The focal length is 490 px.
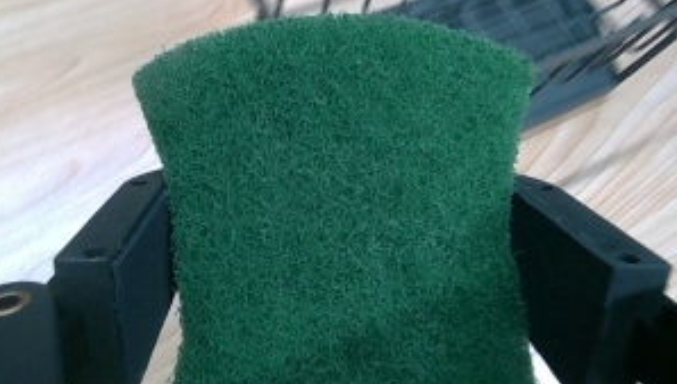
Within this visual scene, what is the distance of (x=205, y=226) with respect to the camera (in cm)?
7.6

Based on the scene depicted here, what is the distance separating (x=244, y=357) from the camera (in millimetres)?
72

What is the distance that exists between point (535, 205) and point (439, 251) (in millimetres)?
22

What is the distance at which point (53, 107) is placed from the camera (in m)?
0.256

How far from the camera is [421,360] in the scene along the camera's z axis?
75 millimetres

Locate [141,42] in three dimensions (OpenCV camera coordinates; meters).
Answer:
(-0.118, -0.090, 0.283)

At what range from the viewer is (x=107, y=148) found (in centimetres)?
25.6

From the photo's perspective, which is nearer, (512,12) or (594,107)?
(512,12)

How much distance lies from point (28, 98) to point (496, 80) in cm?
26.5

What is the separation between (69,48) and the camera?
0.271m

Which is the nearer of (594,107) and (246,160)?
(246,160)

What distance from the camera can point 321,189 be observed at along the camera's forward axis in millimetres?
75

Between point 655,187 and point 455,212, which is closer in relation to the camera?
point 455,212

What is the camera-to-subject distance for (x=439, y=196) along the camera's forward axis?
0.077 m

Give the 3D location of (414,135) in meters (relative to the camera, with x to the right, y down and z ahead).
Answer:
(0.011, -0.009, 0.076)

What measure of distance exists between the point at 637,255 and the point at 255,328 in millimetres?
55
